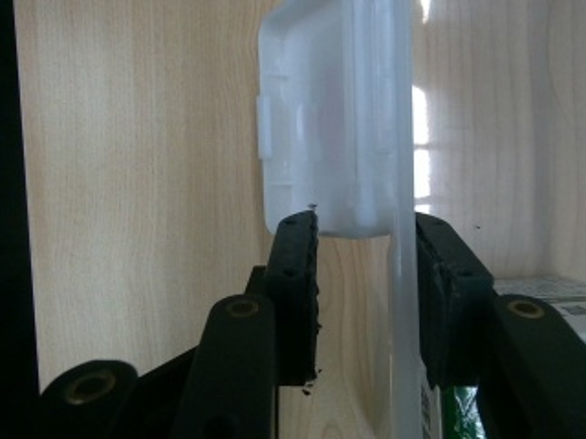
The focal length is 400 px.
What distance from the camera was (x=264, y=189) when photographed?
0.177 metres

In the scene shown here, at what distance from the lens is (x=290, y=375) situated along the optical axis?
7.9 cm

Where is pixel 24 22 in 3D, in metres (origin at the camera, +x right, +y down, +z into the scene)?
(-0.118, -0.087, 0.185)

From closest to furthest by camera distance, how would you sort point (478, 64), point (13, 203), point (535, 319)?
point (535, 319), point (478, 64), point (13, 203)

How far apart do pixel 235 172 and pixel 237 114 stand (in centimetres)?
2.6

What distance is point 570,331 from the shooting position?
0.061 metres

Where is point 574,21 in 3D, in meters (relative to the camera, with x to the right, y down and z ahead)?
(0.125, -0.089, 0.166)

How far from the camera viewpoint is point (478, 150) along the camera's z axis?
0.171m

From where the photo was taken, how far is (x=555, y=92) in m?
0.168

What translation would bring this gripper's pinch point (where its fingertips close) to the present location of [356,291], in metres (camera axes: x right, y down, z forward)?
(0.010, 0.026, 0.067)

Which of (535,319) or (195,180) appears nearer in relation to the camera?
(535,319)

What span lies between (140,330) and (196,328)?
2.6 cm

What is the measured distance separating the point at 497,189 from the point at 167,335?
0.536ft

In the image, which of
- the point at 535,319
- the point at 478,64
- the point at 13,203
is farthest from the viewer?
the point at 13,203

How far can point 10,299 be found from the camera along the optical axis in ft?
0.661

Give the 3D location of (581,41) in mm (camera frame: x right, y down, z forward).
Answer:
(129, -80, 166)

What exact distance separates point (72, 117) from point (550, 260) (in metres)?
0.225

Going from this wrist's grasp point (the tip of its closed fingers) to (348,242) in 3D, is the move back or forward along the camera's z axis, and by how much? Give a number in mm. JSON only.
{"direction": "forward", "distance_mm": 65}

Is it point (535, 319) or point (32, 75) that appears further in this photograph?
point (32, 75)

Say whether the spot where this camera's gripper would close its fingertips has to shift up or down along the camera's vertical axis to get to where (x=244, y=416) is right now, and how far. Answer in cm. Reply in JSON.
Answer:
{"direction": "down", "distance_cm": 1.8}

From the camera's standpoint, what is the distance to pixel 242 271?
0.598 ft

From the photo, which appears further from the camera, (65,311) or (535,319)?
(65,311)

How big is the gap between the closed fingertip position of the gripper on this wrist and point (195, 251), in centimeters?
9.6

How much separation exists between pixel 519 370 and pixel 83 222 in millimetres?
184

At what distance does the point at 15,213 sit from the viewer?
0.198m

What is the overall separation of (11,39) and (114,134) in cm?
6.5

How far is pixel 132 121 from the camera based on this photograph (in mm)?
184
